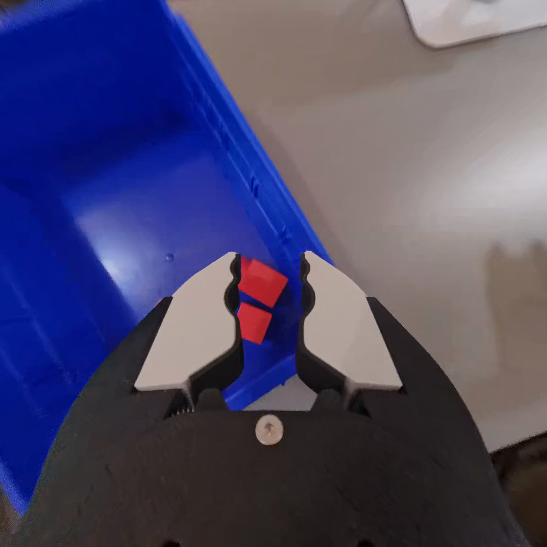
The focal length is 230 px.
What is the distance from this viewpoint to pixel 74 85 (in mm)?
178

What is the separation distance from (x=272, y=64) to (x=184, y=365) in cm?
32.9

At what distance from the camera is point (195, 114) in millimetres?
218

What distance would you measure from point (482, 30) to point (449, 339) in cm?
38.0

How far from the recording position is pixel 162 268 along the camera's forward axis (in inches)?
9.09

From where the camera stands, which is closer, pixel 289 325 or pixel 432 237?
pixel 289 325

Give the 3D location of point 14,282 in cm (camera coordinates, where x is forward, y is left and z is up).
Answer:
(17.4, 19.7, -0.7)

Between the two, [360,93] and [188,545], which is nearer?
[188,545]

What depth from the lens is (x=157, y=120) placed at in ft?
0.782

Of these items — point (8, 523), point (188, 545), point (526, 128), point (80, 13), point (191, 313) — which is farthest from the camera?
point (526, 128)

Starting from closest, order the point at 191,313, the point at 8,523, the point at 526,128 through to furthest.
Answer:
1. the point at 191,313
2. the point at 8,523
3. the point at 526,128

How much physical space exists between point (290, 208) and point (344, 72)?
23.8 cm

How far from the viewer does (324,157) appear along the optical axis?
10.20 inches

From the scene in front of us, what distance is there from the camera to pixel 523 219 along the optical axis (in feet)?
0.904

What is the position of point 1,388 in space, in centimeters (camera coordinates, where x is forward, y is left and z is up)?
(13.6, 16.1, -6.8)

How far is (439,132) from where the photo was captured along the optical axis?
27.4 centimetres

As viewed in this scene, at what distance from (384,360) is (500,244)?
0.315 m

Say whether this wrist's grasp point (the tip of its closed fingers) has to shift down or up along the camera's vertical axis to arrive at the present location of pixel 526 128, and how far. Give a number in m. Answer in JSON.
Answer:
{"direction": "up", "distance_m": 0.170}

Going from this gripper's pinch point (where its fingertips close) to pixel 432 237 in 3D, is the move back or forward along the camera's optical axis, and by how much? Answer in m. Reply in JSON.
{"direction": "forward", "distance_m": 0.120}

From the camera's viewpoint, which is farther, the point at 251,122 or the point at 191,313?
the point at 251,122

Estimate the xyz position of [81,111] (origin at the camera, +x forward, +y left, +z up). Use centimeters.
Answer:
(19.6, 16.3, 13.8)

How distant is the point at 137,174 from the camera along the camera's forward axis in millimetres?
236

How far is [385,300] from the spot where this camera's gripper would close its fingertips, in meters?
0.171

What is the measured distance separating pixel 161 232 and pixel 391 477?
0.812 ft

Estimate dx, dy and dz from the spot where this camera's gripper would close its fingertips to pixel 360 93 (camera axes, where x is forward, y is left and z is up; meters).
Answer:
(0.124, -0.103, 0.201)

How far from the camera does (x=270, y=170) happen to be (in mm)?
146

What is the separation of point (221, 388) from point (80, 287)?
0.227 meters
